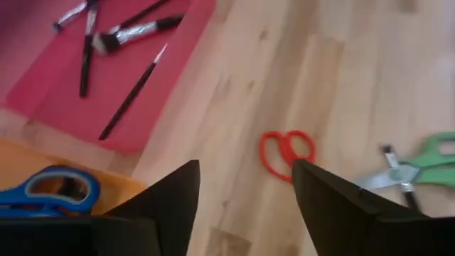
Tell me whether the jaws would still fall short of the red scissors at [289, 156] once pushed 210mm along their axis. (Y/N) N
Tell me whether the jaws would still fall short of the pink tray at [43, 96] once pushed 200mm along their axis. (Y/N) N
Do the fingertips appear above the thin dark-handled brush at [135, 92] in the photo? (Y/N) N
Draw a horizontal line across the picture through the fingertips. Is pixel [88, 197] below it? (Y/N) Y
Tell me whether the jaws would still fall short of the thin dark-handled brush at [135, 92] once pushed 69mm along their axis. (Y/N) Y
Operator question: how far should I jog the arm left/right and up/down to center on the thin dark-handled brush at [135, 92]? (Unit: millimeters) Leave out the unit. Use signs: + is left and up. (+117, +7)
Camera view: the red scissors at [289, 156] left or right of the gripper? right
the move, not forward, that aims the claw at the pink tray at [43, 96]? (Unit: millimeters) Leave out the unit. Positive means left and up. (+216, +5)
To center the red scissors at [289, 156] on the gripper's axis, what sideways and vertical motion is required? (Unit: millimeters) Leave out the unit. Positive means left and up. (-51, -49)
